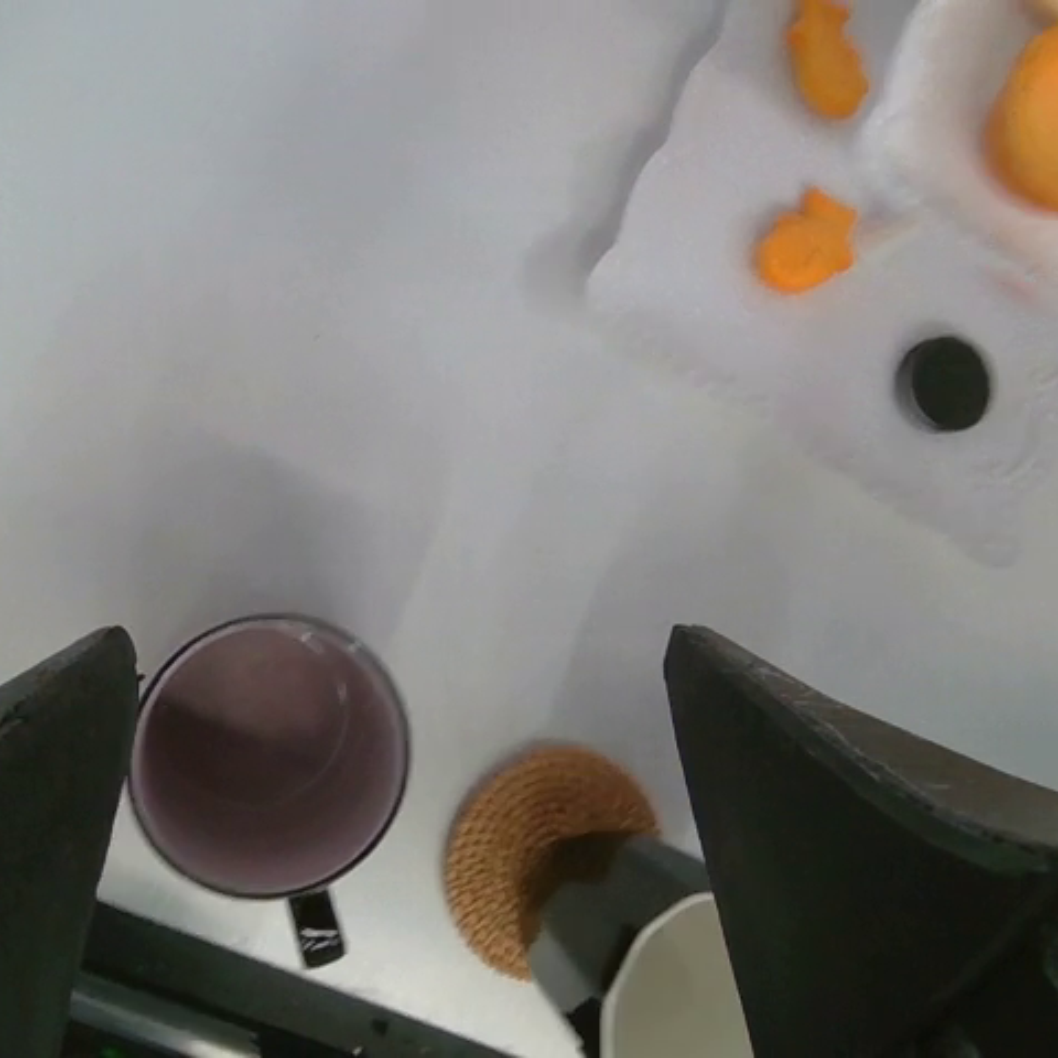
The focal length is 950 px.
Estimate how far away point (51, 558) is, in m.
0.373
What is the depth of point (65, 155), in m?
0.380
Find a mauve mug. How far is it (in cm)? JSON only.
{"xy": [267, 765], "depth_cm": 37.8}
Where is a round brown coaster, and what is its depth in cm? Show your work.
Position in the image: (560, 794)
Endpoints: (461, 929), (611, 761)
Span in pixels = sqrt((611 - 461)^2 + (929 - 761)^2) = 225 px
Physical span: about 9.5 cm
Depth = focal length * physical span / span in pixels = 950 * 9.5 / 225 = 40.1 cm
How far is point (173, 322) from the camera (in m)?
0.386
